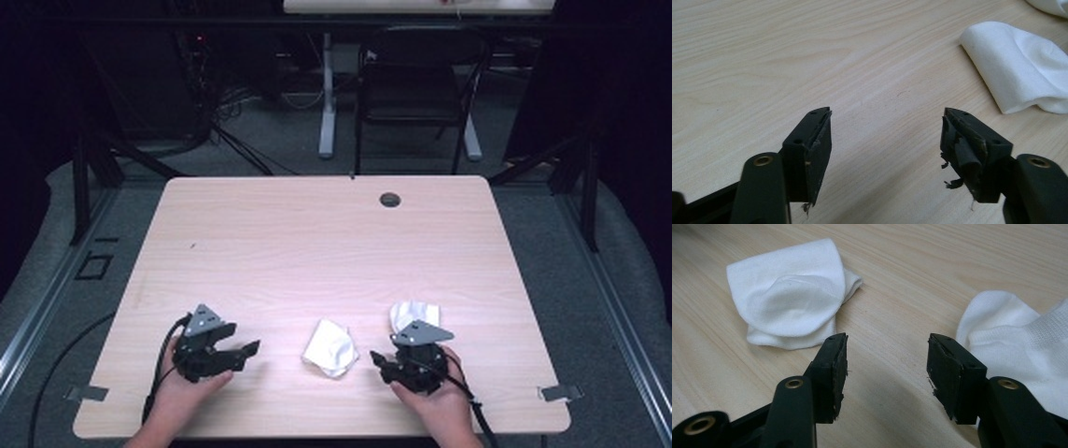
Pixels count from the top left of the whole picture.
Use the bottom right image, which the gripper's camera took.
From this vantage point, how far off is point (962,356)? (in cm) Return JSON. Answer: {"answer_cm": 7.3}
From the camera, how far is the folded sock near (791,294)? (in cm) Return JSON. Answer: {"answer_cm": 13.4}
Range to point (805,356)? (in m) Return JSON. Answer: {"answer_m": 0.139}
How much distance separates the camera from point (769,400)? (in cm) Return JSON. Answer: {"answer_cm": 12.4}
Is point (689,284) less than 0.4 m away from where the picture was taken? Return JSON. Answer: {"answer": true}
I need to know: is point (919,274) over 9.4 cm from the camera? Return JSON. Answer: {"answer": true}
